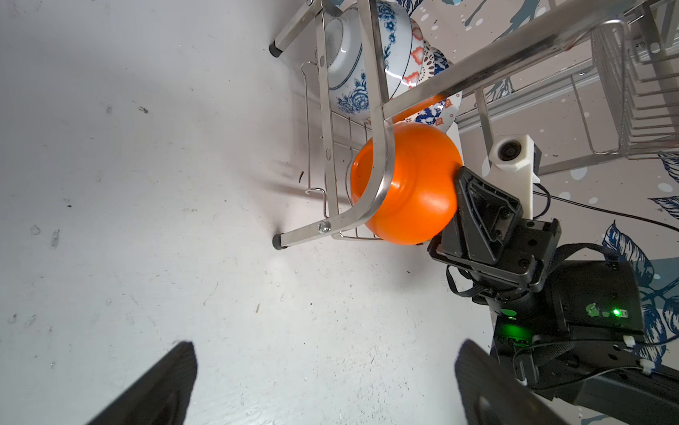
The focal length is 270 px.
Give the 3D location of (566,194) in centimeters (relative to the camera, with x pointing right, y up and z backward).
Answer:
(55.8, 4.4, -69.6)

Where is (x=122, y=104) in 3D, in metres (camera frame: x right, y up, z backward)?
(-0.175, 0.081, -0.202)

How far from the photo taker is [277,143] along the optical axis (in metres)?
0.311

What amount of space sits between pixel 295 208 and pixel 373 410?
0.259m

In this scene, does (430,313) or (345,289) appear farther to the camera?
(430,313)

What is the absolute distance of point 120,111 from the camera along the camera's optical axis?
20.0 centimetres

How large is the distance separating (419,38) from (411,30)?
0.013 m

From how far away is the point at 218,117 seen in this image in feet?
0.856

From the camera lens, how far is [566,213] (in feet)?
2.276

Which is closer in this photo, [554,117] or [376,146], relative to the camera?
[376,146]

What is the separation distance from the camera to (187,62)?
246mm

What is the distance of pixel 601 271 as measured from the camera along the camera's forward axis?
10.57 inches

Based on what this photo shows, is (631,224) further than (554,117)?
No

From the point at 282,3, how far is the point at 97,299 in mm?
385

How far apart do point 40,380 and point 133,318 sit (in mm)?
50

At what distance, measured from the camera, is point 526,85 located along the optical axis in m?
0.748

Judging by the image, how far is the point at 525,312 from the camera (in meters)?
0.304
